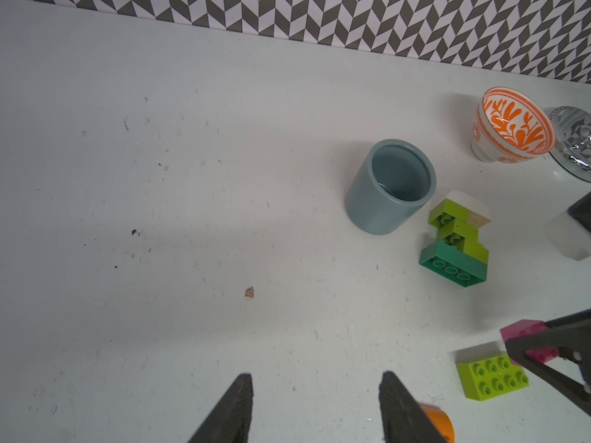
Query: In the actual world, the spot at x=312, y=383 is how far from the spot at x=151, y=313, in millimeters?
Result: 161 mm
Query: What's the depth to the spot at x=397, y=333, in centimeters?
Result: 26 cm
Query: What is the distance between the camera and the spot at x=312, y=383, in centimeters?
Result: 22 cm
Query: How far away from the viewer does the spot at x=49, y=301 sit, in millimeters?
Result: 219 mm
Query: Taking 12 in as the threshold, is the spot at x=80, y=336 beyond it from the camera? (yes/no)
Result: no
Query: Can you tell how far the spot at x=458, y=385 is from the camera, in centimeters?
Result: 24 cm
